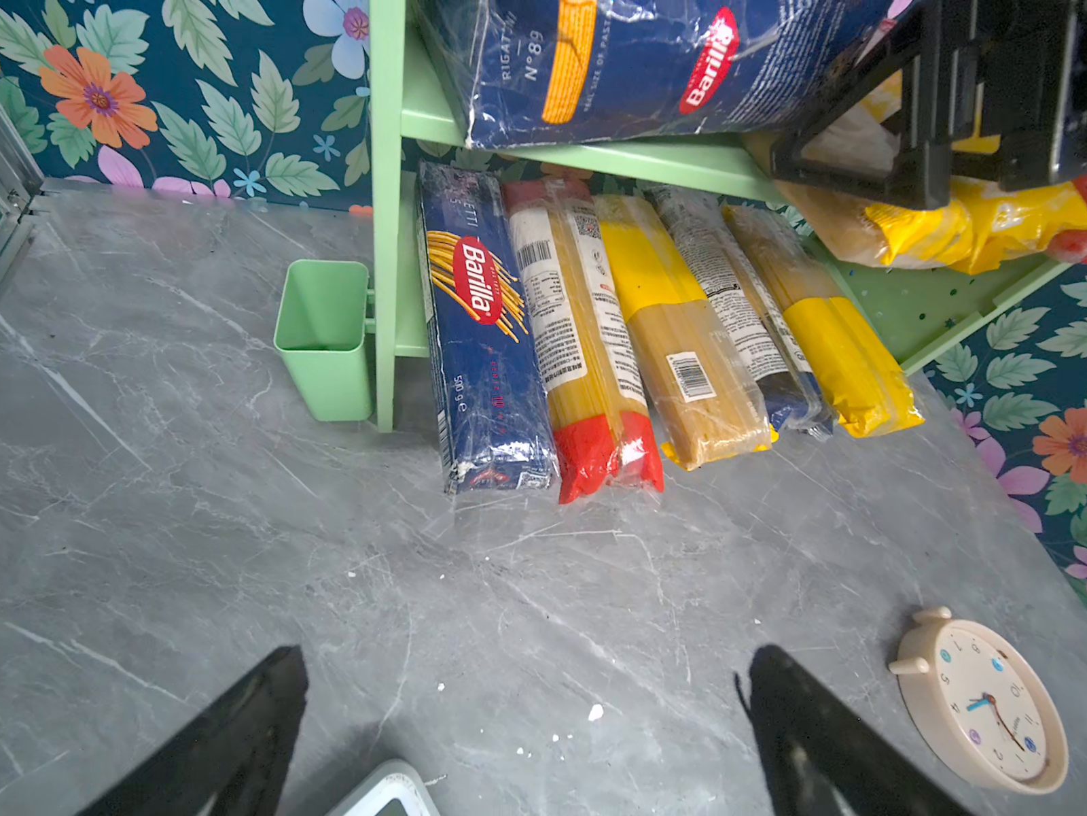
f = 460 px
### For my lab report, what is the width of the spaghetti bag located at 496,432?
About 6.7 centimeters

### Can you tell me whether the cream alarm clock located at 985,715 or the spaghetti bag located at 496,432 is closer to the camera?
The spaghetti bag

